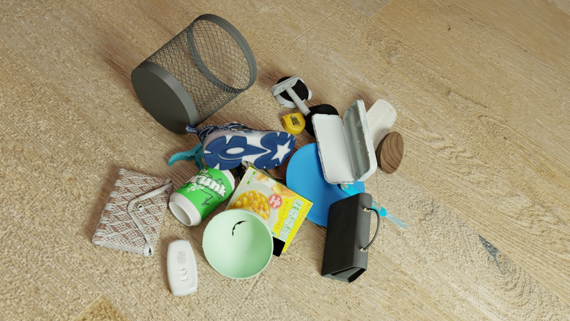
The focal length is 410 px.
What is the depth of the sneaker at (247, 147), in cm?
97.6
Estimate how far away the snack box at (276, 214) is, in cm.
93.0
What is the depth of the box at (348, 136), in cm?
103.4
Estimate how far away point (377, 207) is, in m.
1.04
